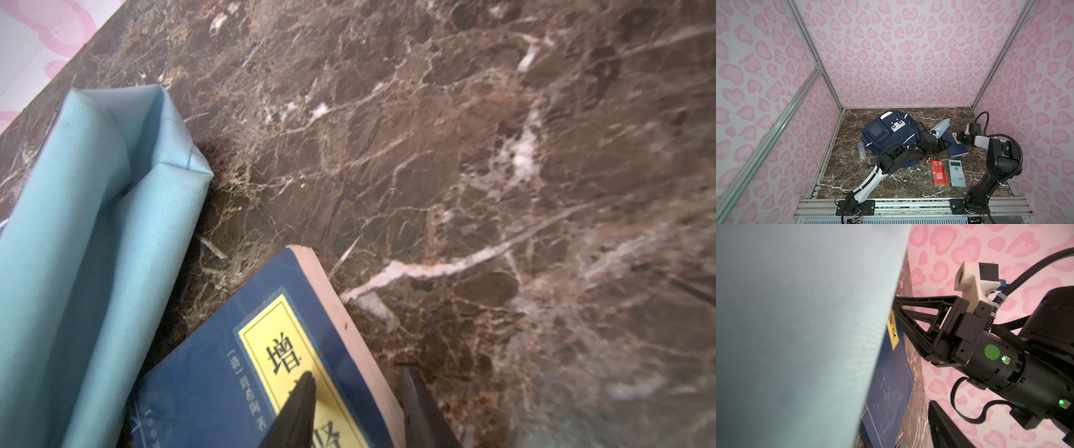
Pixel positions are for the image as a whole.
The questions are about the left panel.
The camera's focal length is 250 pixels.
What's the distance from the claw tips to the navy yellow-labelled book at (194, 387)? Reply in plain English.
Measured at the fingertips, my distance to the navy yellow-labelled book at (194, 387) is 83 mm.
